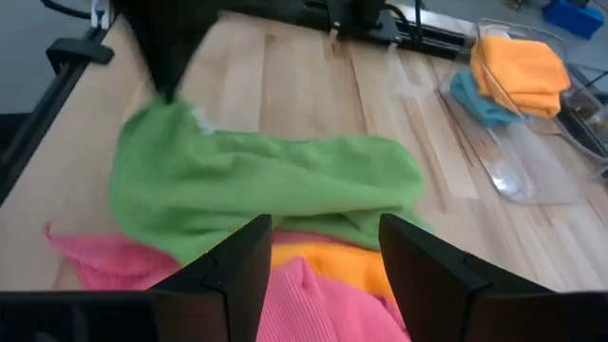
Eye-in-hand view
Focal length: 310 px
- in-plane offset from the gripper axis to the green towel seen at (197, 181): Left by 89 millimeters, down by 32 millimeters
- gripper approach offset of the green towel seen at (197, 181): 117 millimeters
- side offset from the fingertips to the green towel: Left by 89 millimeters
